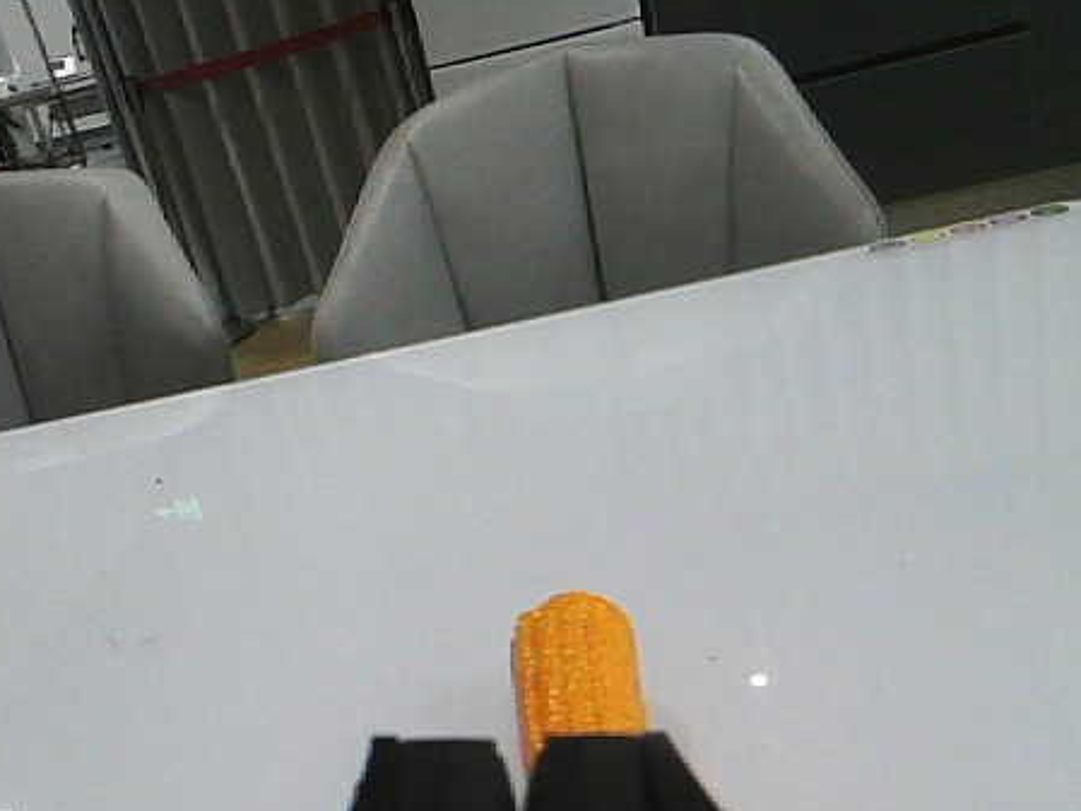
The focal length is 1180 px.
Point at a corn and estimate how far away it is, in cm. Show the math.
Position in the image: (579, 670)
Opposite edges: (516, 685), (639, 666)
Size in pixels = sqrt((639 - 516)^2 + (685 - 666)^2) = 124 px
Physical size ≈ 4.2 cm
Distance from the camera = focal length * physical size / size in pixels = 1180 * 4.2 / 124 = 40.0 cm
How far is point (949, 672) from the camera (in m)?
0.41
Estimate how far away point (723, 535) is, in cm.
53.3
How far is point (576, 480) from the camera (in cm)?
62.1
